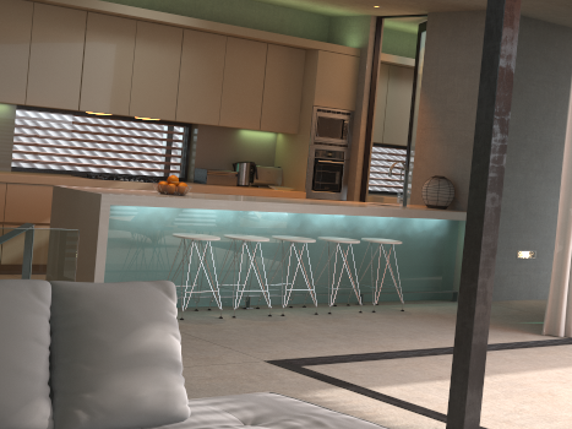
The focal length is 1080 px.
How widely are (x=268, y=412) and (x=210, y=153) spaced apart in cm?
804

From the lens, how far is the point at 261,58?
11744mm

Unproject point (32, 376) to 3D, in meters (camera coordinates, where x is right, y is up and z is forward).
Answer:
(-0.79, -0.51, 3.52)

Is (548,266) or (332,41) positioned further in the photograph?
(332,41)

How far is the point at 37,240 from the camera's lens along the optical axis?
427 centimetres

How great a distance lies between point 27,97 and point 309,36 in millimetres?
3647

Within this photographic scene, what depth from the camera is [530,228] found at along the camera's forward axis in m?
11.3

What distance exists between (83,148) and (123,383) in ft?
25.6

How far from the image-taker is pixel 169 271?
350 inches

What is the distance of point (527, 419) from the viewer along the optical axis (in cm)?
600

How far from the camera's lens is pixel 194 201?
8.75 metres

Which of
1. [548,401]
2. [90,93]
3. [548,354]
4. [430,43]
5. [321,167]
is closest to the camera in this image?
[548,401]

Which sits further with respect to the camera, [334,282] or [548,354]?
[334,282]

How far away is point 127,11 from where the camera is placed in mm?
10511

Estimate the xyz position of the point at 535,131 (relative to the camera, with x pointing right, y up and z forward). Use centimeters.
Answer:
(262, 87, 1116)

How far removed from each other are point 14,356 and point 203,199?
5.36m

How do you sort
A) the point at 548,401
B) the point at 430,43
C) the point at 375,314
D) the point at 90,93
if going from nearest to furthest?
the point at 548,401, the point at 375,314, the point at 90,93, the point at 430,43

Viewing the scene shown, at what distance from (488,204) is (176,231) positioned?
4003 mm

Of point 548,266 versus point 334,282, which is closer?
point 334,282

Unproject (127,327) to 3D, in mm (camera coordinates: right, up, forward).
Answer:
(-524, -379, 3731)

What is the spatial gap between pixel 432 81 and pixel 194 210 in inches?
140

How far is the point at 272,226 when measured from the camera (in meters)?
9.44

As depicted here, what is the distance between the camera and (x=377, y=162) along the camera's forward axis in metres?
13.6
